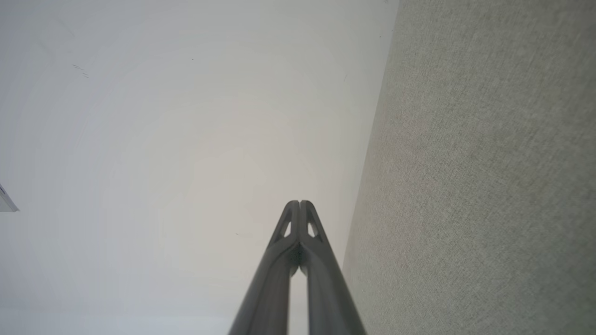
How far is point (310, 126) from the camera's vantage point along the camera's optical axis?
546mm

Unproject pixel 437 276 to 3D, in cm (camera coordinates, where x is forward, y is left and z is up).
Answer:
(19.3, -11.9, -9.4)

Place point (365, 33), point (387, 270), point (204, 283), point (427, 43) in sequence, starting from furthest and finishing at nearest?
point (204, 283) → point (365, 33) → point (387, 270) → point (427, 43)

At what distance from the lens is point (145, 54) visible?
1.482ft

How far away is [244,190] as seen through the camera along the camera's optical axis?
602 mm

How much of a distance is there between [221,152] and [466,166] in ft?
1.625

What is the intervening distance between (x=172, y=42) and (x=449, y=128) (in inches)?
19.77

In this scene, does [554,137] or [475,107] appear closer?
[554,137]

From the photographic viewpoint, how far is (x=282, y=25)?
0.462 m

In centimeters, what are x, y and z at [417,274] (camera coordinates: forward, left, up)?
(22.1, -11.7, -10.5)

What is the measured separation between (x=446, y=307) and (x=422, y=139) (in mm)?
145

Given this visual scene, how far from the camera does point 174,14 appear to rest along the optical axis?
43.0cm

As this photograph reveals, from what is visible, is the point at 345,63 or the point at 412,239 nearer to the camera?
the point at 412,239

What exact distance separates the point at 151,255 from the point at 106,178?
26.3cm

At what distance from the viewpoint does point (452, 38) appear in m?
0.180

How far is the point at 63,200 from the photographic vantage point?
0.567 metres

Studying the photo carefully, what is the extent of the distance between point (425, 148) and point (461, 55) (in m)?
0.081

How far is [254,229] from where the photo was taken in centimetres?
66.1

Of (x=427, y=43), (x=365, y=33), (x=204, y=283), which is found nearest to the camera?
(x=427, y=43)

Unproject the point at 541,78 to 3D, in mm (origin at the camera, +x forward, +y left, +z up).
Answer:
(113, -126, 45)

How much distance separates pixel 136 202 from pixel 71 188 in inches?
6.13

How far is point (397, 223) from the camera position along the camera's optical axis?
0.264m

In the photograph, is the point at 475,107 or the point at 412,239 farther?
the point at 412,239
